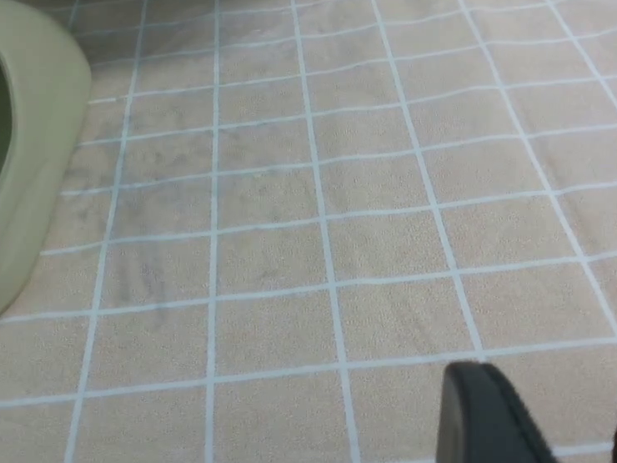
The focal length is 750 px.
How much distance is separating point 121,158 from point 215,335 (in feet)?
0.471

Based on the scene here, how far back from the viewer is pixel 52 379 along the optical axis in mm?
300

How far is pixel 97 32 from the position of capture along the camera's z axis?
20.30 inches

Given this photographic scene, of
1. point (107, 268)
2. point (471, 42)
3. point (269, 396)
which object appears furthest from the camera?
point (471, 42)

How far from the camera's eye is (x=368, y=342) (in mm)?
295

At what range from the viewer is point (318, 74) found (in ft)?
1.447

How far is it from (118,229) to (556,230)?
0.200m

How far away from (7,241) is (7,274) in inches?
0.58

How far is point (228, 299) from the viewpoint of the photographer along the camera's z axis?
12.63 inches

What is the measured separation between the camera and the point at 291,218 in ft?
1.160

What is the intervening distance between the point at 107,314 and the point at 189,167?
0.101 metres

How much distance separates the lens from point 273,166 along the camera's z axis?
384 mm

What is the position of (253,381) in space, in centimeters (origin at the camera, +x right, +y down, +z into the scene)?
(-2.1, 5.8, 28.8)

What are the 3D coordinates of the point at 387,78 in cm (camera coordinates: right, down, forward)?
(4.4, -8.6, 43.0)

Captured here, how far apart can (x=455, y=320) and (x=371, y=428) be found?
5.8cm

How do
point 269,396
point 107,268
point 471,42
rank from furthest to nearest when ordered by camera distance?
point 471,42 > point 107,268 > point 269,396

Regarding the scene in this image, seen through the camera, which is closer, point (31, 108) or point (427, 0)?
point (31, 108)

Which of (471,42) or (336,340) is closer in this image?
(336,340)

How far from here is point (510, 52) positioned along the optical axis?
43.6 cm

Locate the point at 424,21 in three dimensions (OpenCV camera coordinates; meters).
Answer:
(0.070, -0.128, 0.471)

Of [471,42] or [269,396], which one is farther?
[471,42]

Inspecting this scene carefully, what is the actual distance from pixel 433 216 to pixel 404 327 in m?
0.066

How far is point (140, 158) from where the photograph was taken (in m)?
0.403
